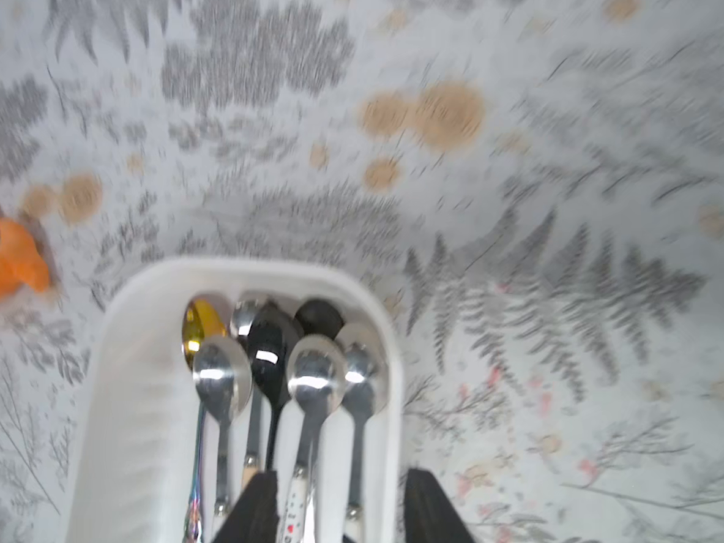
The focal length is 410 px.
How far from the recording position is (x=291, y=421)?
0.257 meters

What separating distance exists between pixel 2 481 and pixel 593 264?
423 millimetres

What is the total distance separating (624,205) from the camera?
24.6 cm

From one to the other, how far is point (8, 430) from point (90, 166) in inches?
7.71

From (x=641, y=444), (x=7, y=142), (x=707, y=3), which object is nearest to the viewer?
(x=641, y=444)

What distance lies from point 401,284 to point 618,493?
151 mm

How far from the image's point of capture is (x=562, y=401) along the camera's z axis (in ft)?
0.771

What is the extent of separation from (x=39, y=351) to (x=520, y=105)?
381 millimetres

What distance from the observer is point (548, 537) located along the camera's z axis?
225 millimetres

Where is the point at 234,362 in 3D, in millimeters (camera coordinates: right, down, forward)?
(-78, 51, 248)

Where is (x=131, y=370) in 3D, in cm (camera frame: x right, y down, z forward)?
(-13.3, 5.3, 23.2)

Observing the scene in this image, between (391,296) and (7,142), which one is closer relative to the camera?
(391,296)

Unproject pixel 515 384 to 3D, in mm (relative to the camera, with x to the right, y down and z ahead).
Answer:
(86, 59, 241)

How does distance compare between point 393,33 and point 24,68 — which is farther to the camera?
point 24,68

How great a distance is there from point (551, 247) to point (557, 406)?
0.084 m

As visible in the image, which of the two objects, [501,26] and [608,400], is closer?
[608,400]

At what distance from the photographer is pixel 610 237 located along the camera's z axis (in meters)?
0.244

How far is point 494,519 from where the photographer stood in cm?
23.1

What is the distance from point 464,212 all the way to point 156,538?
0.897ft

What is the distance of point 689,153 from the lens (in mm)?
244

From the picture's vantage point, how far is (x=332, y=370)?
235 millimetres

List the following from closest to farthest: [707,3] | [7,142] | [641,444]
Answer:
[641,444] < [707,3] < [7,142]

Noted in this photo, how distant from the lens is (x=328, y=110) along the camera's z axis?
0.951 feet
